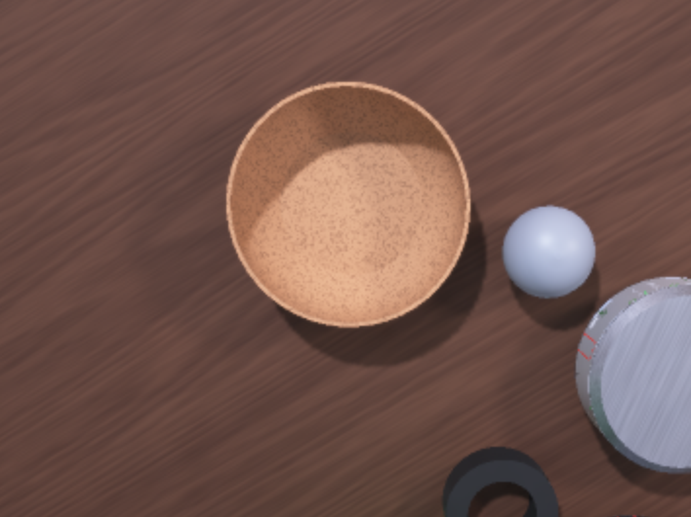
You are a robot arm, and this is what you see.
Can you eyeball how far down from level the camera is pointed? 84 deg
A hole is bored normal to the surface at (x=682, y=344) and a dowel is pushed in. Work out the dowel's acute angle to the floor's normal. 0 deg
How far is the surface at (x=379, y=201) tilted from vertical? 90 deg
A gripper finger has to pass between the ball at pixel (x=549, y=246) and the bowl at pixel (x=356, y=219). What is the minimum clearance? 1.9cm
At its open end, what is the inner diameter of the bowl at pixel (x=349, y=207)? 9.6cm
